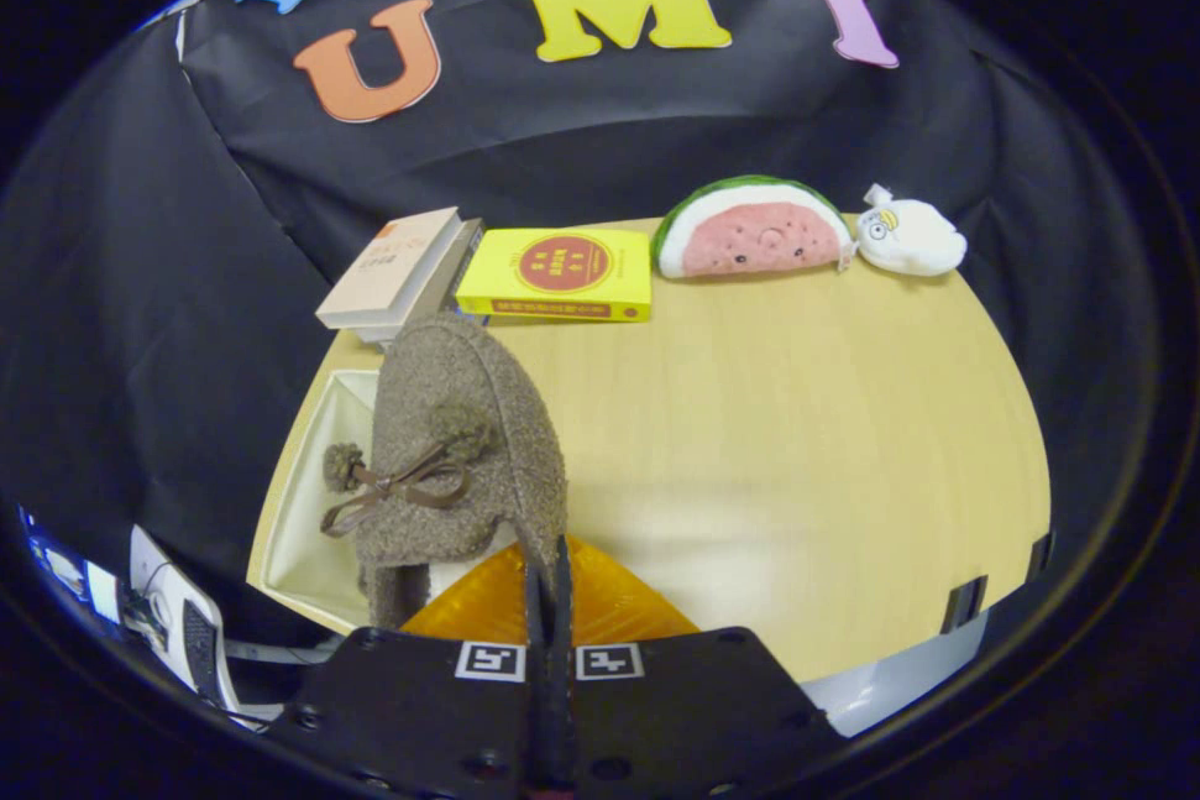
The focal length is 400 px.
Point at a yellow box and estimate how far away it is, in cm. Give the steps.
Location: (545, 272)
Edges: (468, 268), (650, 277)
Size in the image = √((650 − 468)² + (277 − 268)²) = 182 px
Actual size ≈ 26.8 cm
Distance = focal length × actual size / size in the image = 400 × 26.8 / 182 = 58.9 cm
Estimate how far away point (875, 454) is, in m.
0.323
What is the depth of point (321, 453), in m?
0.342
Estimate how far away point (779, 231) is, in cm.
46.6
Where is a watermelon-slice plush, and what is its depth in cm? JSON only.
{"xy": [754, 223], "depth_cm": 46.8}
